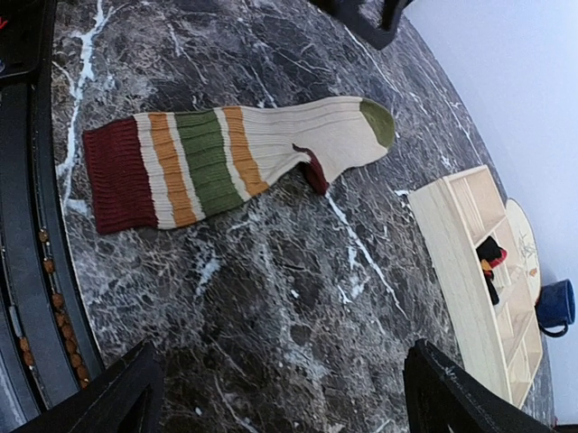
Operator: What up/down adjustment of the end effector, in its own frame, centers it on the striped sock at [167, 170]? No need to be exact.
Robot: up: 3 cm
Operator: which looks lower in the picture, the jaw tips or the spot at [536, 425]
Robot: the spot at [536, 425]
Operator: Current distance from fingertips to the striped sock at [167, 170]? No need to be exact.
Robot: 15 cm
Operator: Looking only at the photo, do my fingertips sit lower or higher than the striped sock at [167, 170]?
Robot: lower
